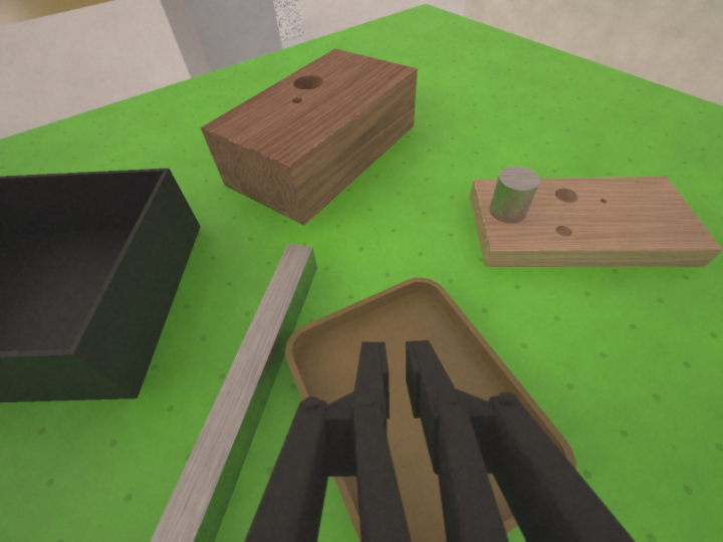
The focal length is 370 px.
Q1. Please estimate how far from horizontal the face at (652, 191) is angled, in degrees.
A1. 0

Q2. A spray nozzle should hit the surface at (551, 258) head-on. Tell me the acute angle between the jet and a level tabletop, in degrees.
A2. 0

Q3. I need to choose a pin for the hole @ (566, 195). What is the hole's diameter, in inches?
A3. 0.7

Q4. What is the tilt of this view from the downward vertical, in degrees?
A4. 39

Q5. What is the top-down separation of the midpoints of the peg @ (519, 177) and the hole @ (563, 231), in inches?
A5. 1.7

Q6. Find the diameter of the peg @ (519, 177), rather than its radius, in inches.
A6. 1.1

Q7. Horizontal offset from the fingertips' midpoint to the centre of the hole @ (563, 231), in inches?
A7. 7.5

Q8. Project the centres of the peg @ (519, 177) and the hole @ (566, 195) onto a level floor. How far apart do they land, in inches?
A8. 2.1

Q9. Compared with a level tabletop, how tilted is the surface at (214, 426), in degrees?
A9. 0

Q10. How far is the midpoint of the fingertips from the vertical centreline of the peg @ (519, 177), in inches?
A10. 7.4

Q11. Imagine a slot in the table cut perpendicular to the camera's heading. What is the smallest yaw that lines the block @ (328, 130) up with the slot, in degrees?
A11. 55

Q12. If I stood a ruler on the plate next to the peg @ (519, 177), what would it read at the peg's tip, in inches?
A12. 1.3

